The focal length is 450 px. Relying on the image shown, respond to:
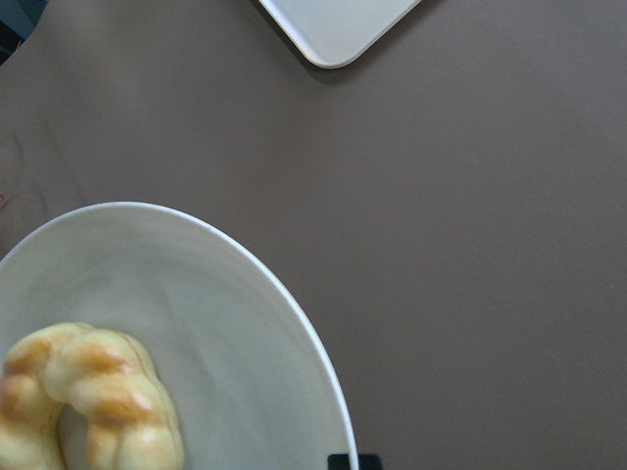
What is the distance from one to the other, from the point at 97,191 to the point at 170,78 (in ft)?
0.477

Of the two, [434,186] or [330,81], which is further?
[330,81]

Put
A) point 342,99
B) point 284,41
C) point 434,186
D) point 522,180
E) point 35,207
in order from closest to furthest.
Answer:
point 522,180 → point 434,186 → point 342,99 → point 284,41 → point 35,207

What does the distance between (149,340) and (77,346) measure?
0.089 ft

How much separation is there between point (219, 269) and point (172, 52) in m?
0.388

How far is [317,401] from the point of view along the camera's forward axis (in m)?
0.161

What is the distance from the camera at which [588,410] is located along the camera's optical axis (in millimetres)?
307

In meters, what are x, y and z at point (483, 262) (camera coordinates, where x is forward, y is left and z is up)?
(0.344, -0.128, -0.022)

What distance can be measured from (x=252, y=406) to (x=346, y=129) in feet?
0.913

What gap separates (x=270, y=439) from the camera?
0.173 m

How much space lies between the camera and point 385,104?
0.390 m

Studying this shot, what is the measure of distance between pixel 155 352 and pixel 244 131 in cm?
28.7

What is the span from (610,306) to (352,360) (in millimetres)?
190

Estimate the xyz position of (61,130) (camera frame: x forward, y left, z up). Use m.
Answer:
(0.525, 0.294, 0.120)

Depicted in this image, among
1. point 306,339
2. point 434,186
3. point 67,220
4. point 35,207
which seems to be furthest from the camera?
point 35,207

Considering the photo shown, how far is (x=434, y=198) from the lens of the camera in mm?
364

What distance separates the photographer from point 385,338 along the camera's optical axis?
14.25 inches

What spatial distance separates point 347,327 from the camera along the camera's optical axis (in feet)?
1.227

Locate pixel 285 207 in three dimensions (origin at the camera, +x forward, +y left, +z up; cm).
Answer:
(41.0, 2.6, 2.4)

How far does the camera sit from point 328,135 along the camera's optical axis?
40.5cm

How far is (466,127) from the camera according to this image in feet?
1.192

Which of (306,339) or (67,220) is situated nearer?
(306,339)

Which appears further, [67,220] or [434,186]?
[434,186]
